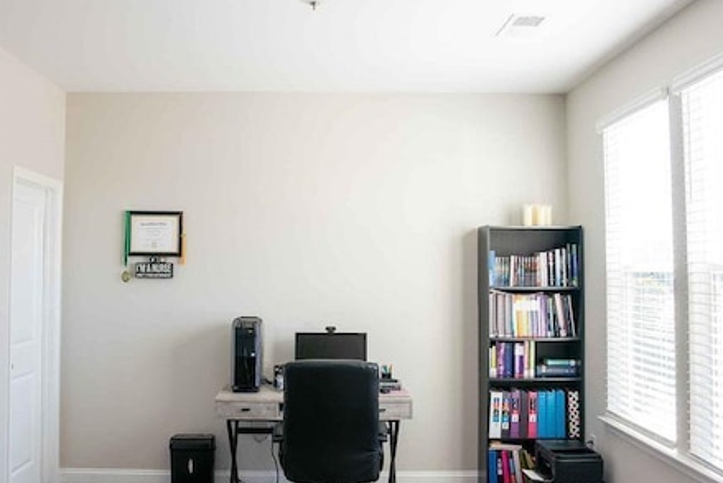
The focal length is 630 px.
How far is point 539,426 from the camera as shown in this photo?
415 cm

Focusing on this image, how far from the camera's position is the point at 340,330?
14.3ft

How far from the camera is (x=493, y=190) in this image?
14.7 feet

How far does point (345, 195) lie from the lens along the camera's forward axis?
14.4 feet

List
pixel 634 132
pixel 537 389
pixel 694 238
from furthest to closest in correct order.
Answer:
pixel 537 389
pixel 634 132
pixel 694 238

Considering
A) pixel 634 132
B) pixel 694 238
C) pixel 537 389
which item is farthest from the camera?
pixel 537 389

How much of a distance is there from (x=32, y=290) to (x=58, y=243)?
38 cm

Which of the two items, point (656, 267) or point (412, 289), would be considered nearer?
point (656, 267)

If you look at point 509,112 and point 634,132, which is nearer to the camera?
point 634,132

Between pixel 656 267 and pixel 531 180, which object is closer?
pixel 656 267

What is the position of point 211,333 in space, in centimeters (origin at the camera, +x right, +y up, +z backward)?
(-104, -64, -428)

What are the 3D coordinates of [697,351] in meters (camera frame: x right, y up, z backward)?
(1.52, -0.50, -2.97)

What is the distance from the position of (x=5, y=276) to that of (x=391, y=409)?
7.78ft

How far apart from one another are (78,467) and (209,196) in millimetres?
2059

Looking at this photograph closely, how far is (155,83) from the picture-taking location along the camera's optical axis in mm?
4140

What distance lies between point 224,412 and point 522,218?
2386mm

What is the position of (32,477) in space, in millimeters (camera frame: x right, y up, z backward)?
(-2152, -1539, -3976)

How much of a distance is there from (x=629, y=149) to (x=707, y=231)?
86cm

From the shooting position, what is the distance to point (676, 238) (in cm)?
311

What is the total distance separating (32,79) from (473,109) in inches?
115

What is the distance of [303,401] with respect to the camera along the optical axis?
3281 mm

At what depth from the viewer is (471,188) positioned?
4451mm

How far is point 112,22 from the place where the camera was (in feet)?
10.1
